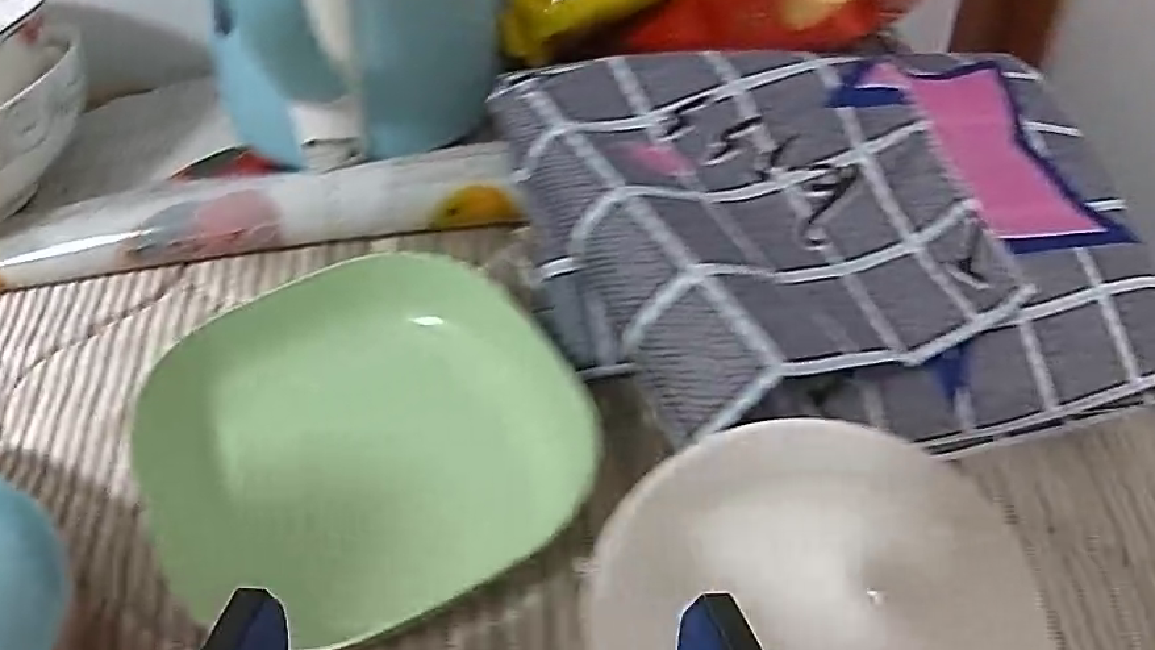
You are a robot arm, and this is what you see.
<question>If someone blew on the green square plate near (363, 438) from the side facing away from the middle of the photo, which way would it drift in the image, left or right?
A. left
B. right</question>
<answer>B</answer>
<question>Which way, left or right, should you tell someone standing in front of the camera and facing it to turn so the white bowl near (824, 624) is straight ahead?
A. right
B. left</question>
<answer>B</answer>
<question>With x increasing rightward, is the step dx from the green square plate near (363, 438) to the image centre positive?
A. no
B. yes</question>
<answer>B</answer>
